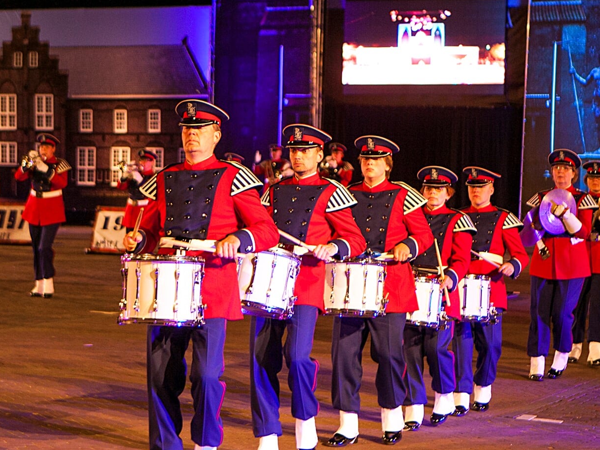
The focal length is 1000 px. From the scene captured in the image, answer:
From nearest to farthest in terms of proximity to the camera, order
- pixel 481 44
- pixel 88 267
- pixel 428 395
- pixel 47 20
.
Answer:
pixel 428 395, pixel 88 267, pixel 481 44, pixel 47 20

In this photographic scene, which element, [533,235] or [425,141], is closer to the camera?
[533,235]

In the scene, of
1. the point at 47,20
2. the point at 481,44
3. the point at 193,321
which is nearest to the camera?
the point at 193,321

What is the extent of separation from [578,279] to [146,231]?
5.67m

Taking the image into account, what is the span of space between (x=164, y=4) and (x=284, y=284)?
2792cm

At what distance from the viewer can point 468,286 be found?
26.4 ft

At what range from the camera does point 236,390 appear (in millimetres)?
9062

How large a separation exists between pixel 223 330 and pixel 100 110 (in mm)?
30789

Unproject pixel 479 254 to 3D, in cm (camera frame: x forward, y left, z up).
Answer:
(842, -151, -25)

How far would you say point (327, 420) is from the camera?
792 centimetres

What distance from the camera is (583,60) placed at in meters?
27.4

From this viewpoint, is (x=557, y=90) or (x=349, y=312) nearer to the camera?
(x=349, y=312)

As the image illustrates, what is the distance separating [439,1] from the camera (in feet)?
90.3

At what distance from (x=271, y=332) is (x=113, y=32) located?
28.4m

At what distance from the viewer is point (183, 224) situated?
18.6ft

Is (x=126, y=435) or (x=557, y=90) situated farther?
(x=557, y=90)

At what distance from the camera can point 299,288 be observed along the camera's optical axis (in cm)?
660

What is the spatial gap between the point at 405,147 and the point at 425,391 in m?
21.7

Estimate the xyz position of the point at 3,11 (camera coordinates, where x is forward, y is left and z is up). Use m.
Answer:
(34.38, 10.25, 7.38)

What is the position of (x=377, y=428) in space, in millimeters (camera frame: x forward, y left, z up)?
(7718, -602, -1569)

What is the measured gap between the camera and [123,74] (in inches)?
1337

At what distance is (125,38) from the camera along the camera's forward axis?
3302 cm

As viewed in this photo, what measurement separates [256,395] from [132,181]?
1204cm
